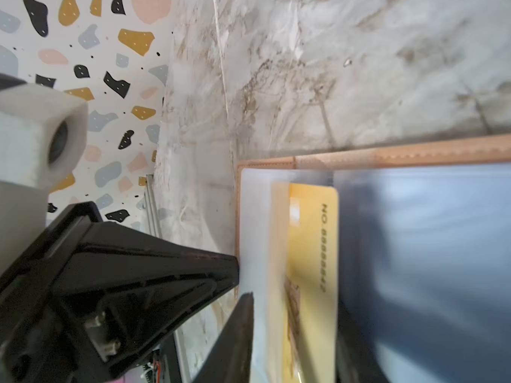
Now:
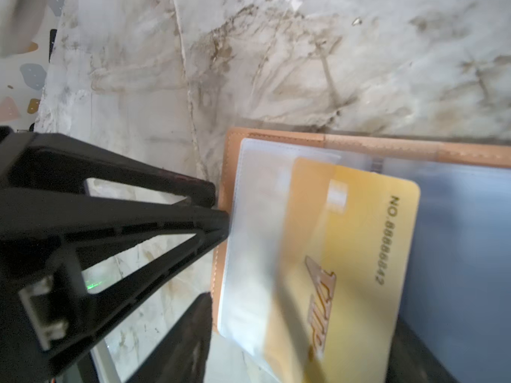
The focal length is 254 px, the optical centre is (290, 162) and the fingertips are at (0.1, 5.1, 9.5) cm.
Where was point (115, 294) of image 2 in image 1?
[153, 325]
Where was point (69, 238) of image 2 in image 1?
[110, 290]
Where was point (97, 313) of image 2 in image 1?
[140, 338]
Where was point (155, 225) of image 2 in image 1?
[173, 277]
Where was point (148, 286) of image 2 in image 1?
[175, 320]
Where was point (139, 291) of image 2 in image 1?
[168, 323]
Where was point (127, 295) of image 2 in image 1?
[160, 326]
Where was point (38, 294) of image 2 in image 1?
[95, 326]
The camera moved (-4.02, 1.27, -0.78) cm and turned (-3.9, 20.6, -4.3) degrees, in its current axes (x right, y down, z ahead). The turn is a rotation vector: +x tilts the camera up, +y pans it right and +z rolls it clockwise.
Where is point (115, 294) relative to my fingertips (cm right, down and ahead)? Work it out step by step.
Same point in image 1: (153, 325)
Lens distortion: small
Without the rotation = (153, 325) rotated by (3.9, -20.6, 4.3) degrees = (-6, 334)
Shift in x = -6 − 115 = -121 px
Pixels from centre = -6 − 290 = -296 px
Depth = (focal length × move right − pixels from centre × move ahead) ÷ shift = (254 × (-4.02) − (-296) × (-0.78)) ÷ (-121) = (-1021.08 − 230.88) ÷ (-121) = -1251.96 ÷ (-121) = 10.3 cm
Right of the camera ≈ -7.1 cm
Down from the camera ≈ 5.0 cm
From the fingertips = (right, down, depth) − fingertips = (-7.1, 5.0, 10.3) − (0.1, 5.1, 9.5) = (-7.2, -0.1, 0.8) cm
Between the fingers? no
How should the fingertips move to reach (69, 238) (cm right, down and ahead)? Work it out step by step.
Same point in image 1: (110, 290)
Lens distortion: small
Without the rotation = (110, 290) rotated by (3.9, -20.6, 4.3) degrees = (-87, 297)
Shift in x = -87 − 69 = -156 px
Pixels from centre = -87 − 290 = -377 px
Depth = (focal length × move right − pixels from centre × move ahead) ÷ shift = (254 × (-4.02) − (-377) × (-0.78)) ÷ (-156) = (-1021.08 − 294.06) ÷ (-156) = -1315.14 ÷ (-156) = 8.4 cm
Right of the camera = (x − centre x) × depth ÷ focal length = (69 − 290) × 8.4 ÷ 254 = -7.3 cm
Down from the camera = (y − centre y) × depth ÷ focal length = (238 − 162) × 8.4 ÷ 254 = 2.5 cm
From the fingertips = (right, down, depth) − fingertips = (-7.3, 2.5, 8.4) − (0.1, 5.1, 9.5) = (-7.4, -2.6, -1.1) cm
Between the fingers? no
